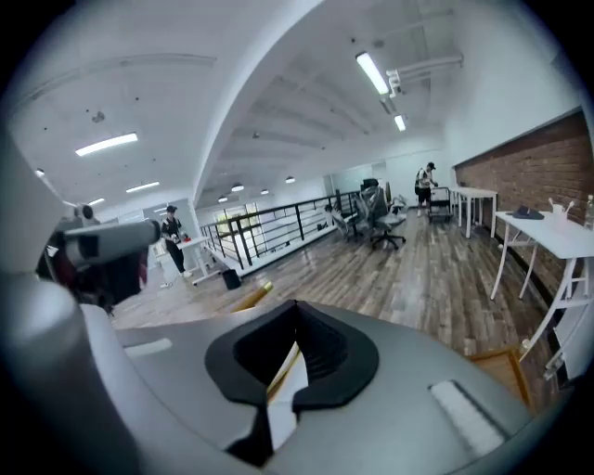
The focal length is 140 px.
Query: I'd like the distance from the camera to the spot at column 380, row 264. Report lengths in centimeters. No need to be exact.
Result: 175
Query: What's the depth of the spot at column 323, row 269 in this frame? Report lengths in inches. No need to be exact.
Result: 79
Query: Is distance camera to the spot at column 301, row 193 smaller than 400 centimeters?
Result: no
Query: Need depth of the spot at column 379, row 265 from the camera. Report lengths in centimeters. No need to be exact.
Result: 173
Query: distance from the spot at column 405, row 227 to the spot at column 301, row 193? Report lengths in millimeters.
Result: 3613
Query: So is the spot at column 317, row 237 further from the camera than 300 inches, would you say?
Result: no
